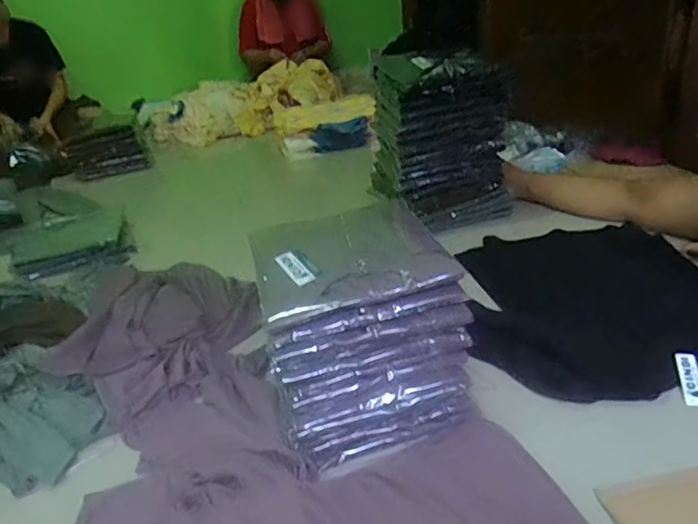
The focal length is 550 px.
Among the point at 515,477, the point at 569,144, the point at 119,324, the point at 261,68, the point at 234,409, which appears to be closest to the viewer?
the point at 515,477

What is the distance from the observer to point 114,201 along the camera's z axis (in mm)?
1934

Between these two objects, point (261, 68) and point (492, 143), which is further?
point (261, 68)

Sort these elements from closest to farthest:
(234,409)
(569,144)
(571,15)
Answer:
(234,409) < (571,15) < (569,144)

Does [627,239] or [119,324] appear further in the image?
[627,239]

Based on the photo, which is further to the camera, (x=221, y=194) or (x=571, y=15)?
(x=221, y=194)

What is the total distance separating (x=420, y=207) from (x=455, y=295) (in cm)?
66.3

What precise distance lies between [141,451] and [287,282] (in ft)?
1.196

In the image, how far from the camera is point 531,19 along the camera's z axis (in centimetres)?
169.5

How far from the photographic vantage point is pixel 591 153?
1673 mm

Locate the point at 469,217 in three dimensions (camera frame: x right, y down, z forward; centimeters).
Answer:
(30.0, -11.1, 135.8)

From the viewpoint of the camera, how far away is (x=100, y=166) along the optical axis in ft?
7.170

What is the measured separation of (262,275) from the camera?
30.63 inches

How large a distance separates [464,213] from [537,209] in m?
0.175

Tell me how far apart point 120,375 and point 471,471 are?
24.06 inches

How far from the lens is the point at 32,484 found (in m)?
0.812

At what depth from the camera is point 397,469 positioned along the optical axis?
2.394ft

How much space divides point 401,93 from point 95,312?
816 mm

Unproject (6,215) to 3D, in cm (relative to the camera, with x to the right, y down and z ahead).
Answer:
(-109.7, -14.8, 174.7)

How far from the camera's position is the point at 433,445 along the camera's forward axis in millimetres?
775

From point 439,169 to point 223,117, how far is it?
156.0cm

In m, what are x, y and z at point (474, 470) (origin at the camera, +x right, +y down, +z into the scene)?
(0.166, 0.275, 0.722)

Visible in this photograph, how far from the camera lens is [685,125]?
1.511m
